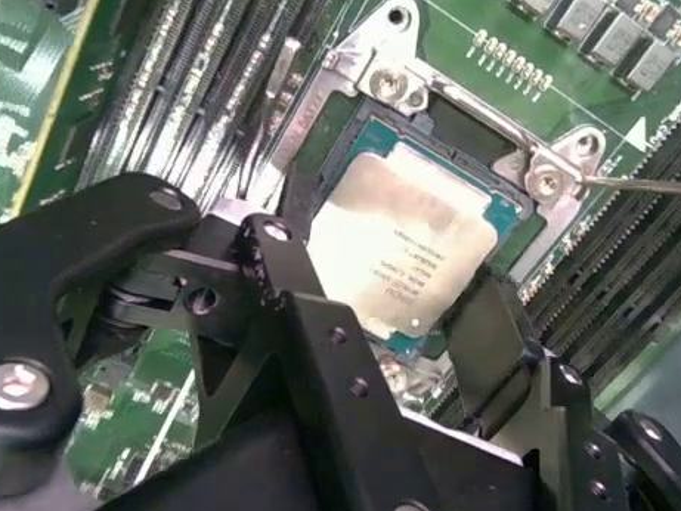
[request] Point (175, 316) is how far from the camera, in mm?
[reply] 102 mm
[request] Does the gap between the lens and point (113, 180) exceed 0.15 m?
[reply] no
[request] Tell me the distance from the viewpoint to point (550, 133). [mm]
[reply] 146 mm
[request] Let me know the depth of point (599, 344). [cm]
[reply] 17.0 cm
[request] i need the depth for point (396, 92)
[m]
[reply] 0.138 m
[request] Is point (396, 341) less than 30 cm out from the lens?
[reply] yes
